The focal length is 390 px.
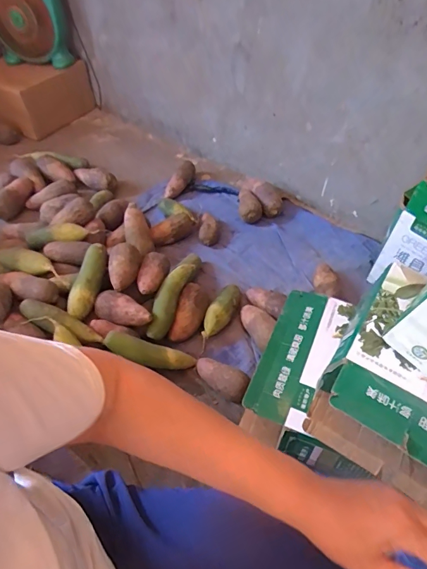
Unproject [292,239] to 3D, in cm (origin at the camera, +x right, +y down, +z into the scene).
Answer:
(24.5, -13.7, 123.0)

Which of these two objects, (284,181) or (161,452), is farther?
(284,181)

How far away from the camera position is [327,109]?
3.726 ft

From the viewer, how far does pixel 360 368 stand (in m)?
0.621

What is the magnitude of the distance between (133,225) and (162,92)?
1.719 feet

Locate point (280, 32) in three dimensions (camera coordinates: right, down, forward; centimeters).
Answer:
(17.6, -65.2, 108.5)

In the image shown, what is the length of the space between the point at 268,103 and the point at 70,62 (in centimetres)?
73.6

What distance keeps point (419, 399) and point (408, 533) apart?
0.357 metres

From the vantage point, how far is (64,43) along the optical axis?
1370 millimetres

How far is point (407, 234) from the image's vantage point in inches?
37.60

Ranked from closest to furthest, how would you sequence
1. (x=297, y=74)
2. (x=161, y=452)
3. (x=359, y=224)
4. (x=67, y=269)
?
(x=161, y=452) < (x=67, y=269) < (x=297, y=74) < (x=359, y=224)

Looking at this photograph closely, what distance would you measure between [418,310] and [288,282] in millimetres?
576

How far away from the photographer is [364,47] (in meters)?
0.991

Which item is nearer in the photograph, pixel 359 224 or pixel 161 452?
pixel 161 452

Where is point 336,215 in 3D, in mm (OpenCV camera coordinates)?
(396, -218, 1286)

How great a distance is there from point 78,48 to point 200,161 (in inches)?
21.50

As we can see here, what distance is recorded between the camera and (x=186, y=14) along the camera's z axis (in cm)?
121.4

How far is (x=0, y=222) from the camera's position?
1172 millimetres

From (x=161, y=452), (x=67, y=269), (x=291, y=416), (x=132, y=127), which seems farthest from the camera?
(x=132, y=127)

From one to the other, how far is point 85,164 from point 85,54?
42.8 cm

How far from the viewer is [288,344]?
0.832 m

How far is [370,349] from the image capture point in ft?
2.108
